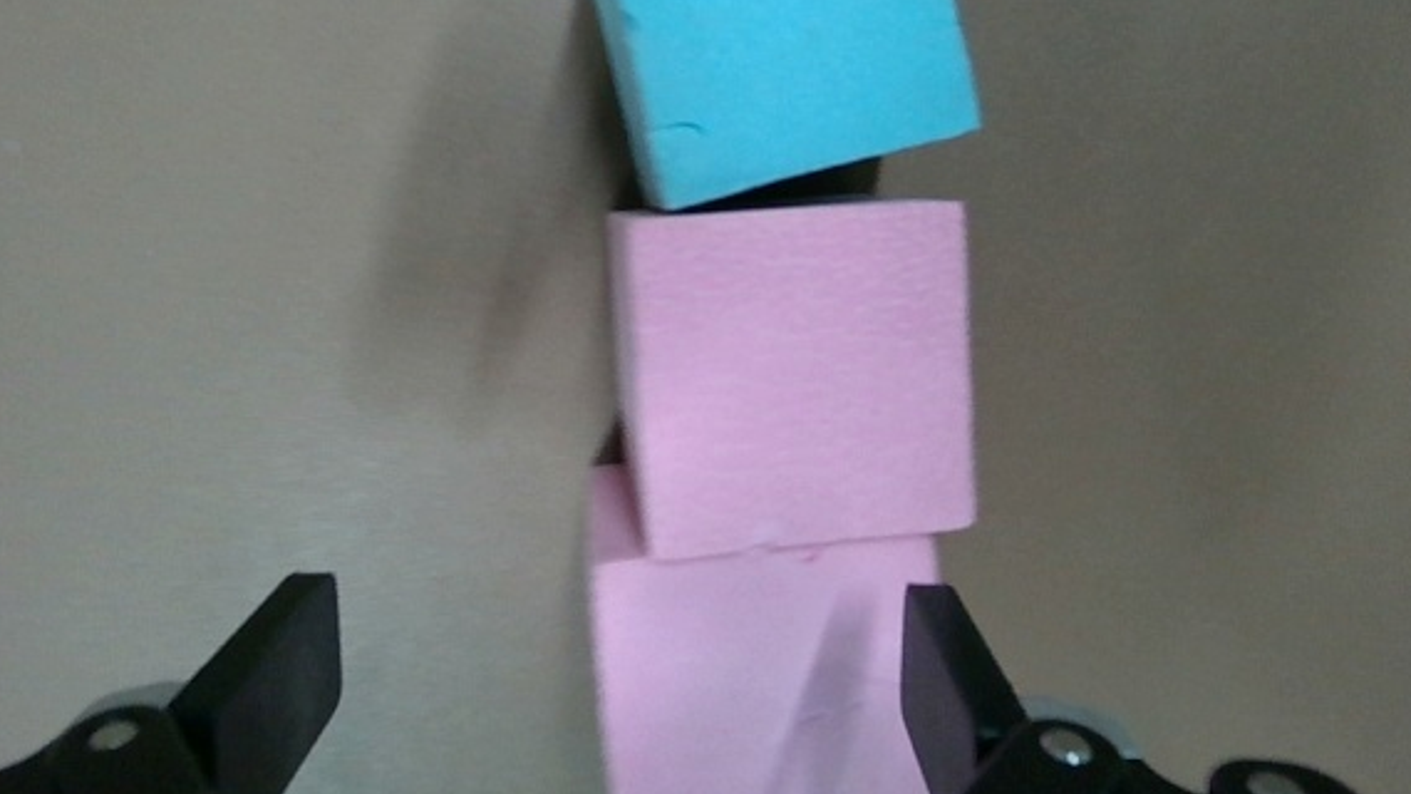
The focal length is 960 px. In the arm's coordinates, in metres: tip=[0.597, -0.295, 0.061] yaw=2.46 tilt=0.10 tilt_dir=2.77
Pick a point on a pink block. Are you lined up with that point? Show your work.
Pink block: pixel (750, 668)
Where the gripper would land: (620, 615)
Error right in the image: about 0.024 m
Error up in the image: about -0.012 m
Image right, in the arm's axes = (cos(yaw), sin(yaw)) = (cos(2.46), sin(2.46)) = (-0.777, 0.630)
Image up, in the arm's axes = (-sin(yaw), cos(yaw)) = (-0.630, -0.777)
Move = error right * image right + error up * image up = 0.024 * (-0.777, 0.630) + (-0.012) * (-0.630, -0.777) = (-0.011, 0.024) m
New position = tip + move = (0.597, -0.295) + (-0.011, 0.024) = (0.586, -0.271) m
Distance to move = sqrt((-0.011)^2 + 0.024^2) = 0.026 m
Lined up (within 0.02 m)? 0.026 >= 0.02, so no
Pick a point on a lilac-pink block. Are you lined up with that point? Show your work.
Lilac-pink block: pixel (792, 338)
Where the gripper would land: (620, 615)
Error right in the image: about 0.031 m
Error up in the image: about 0.049 m
Image right, in the arm's axes = (cos(yaw), sin(yaw)) = (cos(2.46), sin(2.46)) = (-0.777, 0.630)
Image up, in the arm's axes = (-sin(yaw), cos(yaw)) = (-0.630, -0.777)
Move = error right * image right + error up * image up = 0.031 * (-0.777, 0.630) + 0.049 * (-0.630, -0.777) = (-0.055, -0.019) m
New position = tip + move = (0.597, -0.295) + (-0.055, -0.019) = (0.542, -0.314) m
Distance to move = sqrt((-0.055)^2 + (-0.019)^2) = 0.058 m
Lined up (within 0.02 m)? 0.058 >= 0.02, so no
